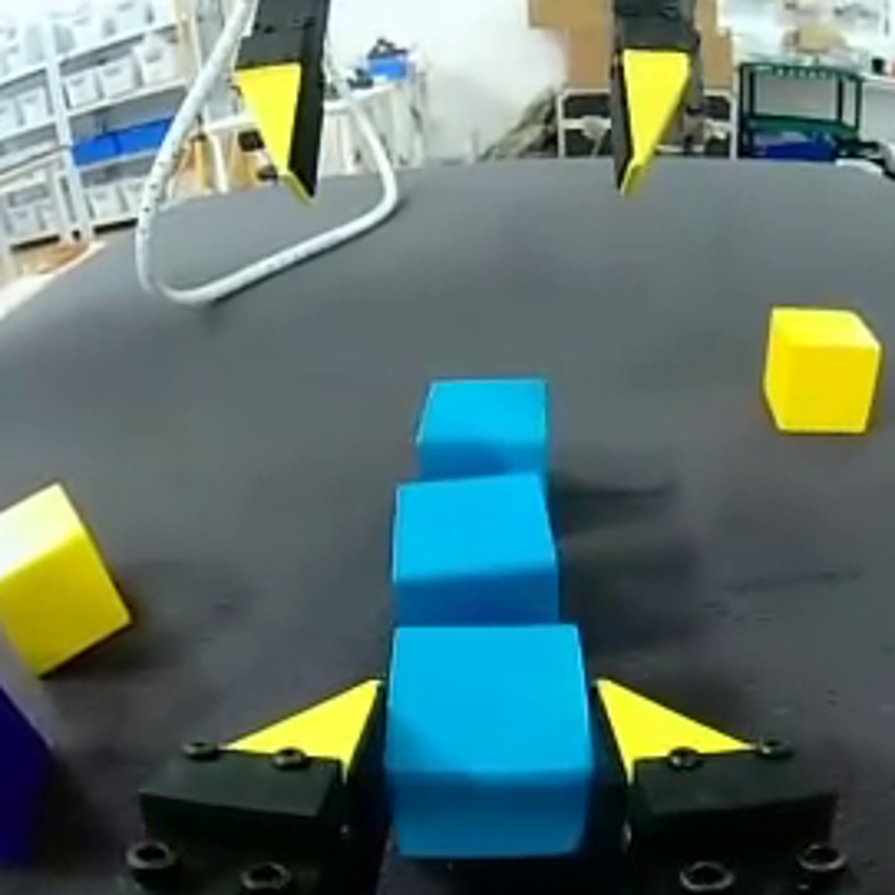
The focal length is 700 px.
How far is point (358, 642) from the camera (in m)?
0.145
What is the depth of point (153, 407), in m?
0.245
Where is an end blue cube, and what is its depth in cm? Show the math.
Location: (480, 427)
Edge pixels: (417, 430), (546, 430)
Size in the image = 546 - 417 = 129 px
True size: about 3.0 cm
Distance = focal length * true size / size in the image = 700 * 3.0 / 129 = 16.3 cm
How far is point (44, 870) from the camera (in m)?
0.091
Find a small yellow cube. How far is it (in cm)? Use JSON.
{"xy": [41, 576], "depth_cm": 12.9}
